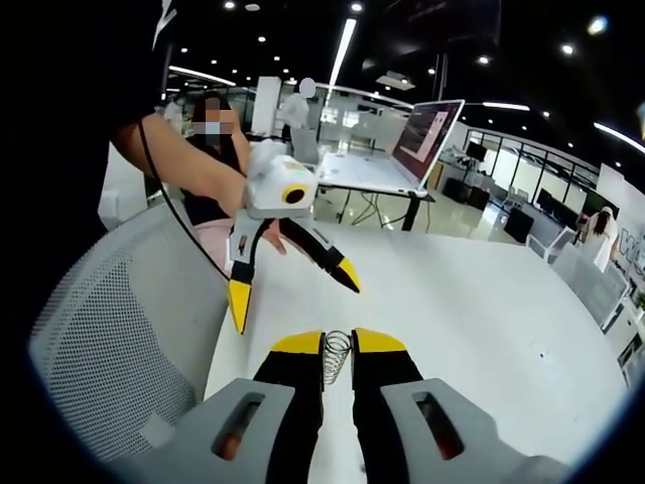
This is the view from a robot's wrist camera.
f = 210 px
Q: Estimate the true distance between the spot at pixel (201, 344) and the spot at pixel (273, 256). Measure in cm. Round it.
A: Roughly 23 cm.
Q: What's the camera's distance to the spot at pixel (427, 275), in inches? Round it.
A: Around 17 in.
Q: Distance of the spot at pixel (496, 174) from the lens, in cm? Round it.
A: I'd estimate 423 cm.
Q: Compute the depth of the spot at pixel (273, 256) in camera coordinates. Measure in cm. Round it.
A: The camera is 42 cm from the spot at pixel (273, 256).
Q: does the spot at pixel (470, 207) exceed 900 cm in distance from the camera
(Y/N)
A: N
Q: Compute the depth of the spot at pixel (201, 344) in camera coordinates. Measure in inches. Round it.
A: Depth: 9 in.
